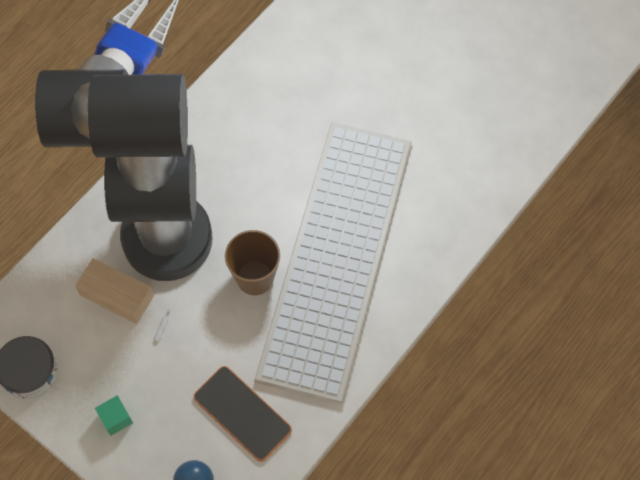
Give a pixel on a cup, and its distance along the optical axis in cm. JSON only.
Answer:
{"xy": [253, 261], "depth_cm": 177.7}

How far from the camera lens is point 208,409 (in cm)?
168.5

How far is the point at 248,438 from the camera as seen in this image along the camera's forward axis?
1669 mm

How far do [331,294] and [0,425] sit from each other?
3.476 ft

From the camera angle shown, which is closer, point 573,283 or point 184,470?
point 184,470

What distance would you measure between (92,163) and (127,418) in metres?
1.185

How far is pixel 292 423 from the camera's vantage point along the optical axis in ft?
5.532

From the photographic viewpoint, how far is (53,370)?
1685 millimetres

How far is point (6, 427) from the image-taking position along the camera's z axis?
8.161 feet

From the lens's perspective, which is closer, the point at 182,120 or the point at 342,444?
the point at 182,120

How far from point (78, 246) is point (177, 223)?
206 millimetres

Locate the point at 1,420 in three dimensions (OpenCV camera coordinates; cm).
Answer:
(-66.9, 37.9, 249.3)

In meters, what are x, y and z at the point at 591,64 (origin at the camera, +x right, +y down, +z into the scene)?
(0.439, -0.284, 1.920)

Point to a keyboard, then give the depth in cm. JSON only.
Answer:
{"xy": [334, 264], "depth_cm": 176.3}

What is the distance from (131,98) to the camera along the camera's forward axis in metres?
1.451

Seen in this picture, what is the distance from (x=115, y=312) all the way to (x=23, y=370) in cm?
15.7

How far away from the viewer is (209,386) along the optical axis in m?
1.698

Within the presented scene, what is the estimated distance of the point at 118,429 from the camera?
167.1cm

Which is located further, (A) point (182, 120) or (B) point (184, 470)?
(B) point (184, 470)
